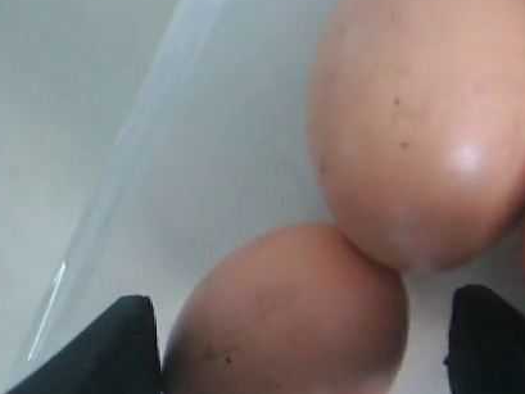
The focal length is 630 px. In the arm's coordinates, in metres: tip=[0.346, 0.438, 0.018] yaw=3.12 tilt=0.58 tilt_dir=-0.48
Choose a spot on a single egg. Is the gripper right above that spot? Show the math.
Single egg: at (283, 353)
Where the gripper would land: (302, 338)
Offset right in the picture ~ 0.006 m, after correcting for the viewing angle (in raw pixels, the point is left of the landing spot)
Offset up in the picture ~ 0.005 m, after correcting for the viewing angle (in raw pixels, the point is below the landing spot)
Picture right, in the arm's axes = (cos(yaw), sin(yaw)) = (cos(3.12), sin(3.12)) = (-1.000, 0.022)
Picture up, in the arm's axes = (-sin(yaw), cos(yaw)) = (-0.022, -1.000)
Move = offset right * picture right + offset up * picture up = 0.006 * (-1.000, 0.022) + 0.005 * (-0.022, -1.000) = (-0.006, -0.005) m
Goal = tip + move = (0.346, 0.438) + (-0.006, -0.005) = (0.340, 0.433) m
Length of the move = sqrt((-0.006)**2 + (-0.005)**2) = 0.008 m
Lined up (within 0.02 m)? 0.008 < 0.02, so yes
